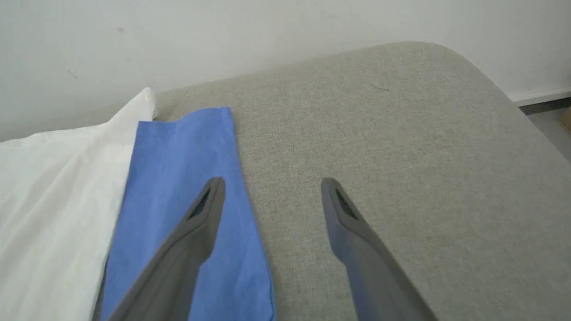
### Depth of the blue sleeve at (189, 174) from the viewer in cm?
approx. 21.9 centimetres

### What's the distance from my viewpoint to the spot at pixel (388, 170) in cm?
approx. 20.8 centimetres

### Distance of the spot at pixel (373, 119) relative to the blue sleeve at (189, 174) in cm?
approx. 17.8 centimetres

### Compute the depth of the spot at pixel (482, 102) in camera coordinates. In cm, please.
approx. 25.2 centimetres

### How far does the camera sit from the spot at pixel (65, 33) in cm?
approx. 35.5 centimetres

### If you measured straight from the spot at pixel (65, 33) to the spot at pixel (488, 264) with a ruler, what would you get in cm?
approx. 56.5 centimetres

